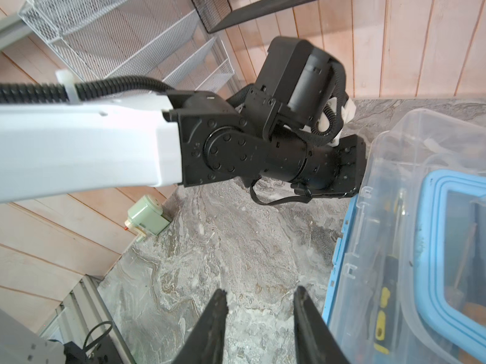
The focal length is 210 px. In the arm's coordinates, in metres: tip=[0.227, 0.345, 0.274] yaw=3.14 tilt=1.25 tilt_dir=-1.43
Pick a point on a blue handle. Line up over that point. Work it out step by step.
Blue handle: at (483, 343)
Going straight down, the gripper lands at: (335, 356)
Offset right in the picture ≈ 0.101 m
Offset up in the picture ≈ -0.012 m, after correcting for the viewing angle (in raw pixels, the point is above the landing spot)
Picture right, in the arm's axes = (cos(yaw), sin(yaw)) = (cos(3.14), sin(3.14)) = (-1.000, 0.002)
Picture up, in the arm's axes = (-sin(yaw), cos(yaw)) = (-0.002, -1.000)
Move = offset right · picture right + offset up · picture up = 0.101 · (-1.000, 0.002) + (-0.012) · (-0.002, -1.000) = (-0.101, 0.012) m
Goal = tip + move = (0.227, 0.345) + (-0.101, 0.012) = (0.126, 0.357) m
Distance to move = √((-0.101)² + 0.012²) = 0.102 m
Lined up before the move (within 0.02 m)? 0.102 ≥ 0.02, so no
